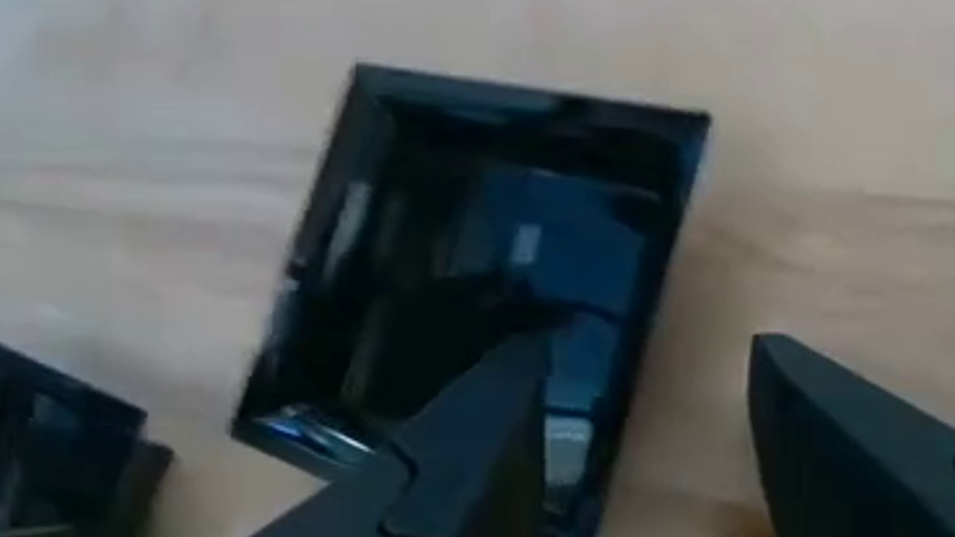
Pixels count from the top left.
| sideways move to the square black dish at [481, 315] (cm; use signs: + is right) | -2.5 |
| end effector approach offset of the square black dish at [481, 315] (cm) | 1.9 |
